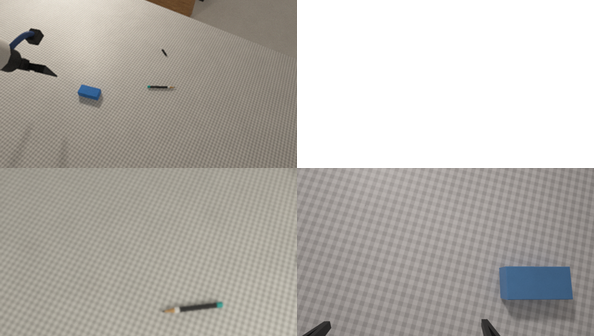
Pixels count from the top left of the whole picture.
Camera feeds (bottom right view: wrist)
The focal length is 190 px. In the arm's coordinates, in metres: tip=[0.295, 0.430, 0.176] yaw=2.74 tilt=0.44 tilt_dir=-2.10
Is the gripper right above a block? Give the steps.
Block: at (535, 282)
Spot straight below the gripper: (419, 303)
Offset right in the picture ≈ 0.123 m
Offset up in the picture ≈ 0.022 m
Picture right, in the arm's axes = (cos(yaw), sin(yaw)) = (cos(2.74), sin(2.74)) = (-0.920, 0.391)
Picture up, in the arm's axes = (-sin(yaw), cos(yaw)) = (-0.391, -0.920)
Move = offset right × picture right + offset up × picture up = 0.123 × (-0.920, 0.391) + 0.022 × (-0.391, -0.920) = (-0.122, 0.028) m
Target = tip + move = (0.295, 0.430) + (-0.122, 0.028) = (0.173, 0.458) m
Length of the move = √((-0.122)² + 0.028²) = 0.125 m
Lined up (within 0.02 m)? 0.125 ≥ 0.02, so no
